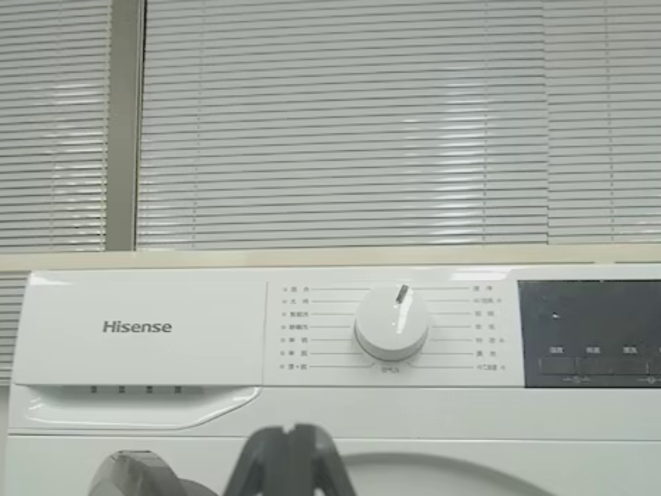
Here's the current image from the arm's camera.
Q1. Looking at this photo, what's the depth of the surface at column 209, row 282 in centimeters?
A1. around 51.8 cm

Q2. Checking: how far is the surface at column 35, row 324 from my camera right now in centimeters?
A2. around 51.5 cm

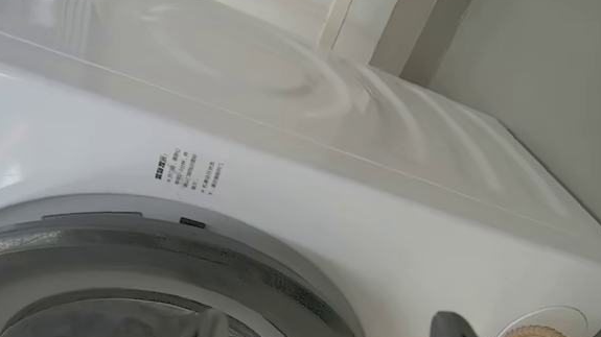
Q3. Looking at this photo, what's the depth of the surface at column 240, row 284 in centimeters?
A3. around 38.8 cm

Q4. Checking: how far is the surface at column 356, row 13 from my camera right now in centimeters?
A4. around 122.2 cm

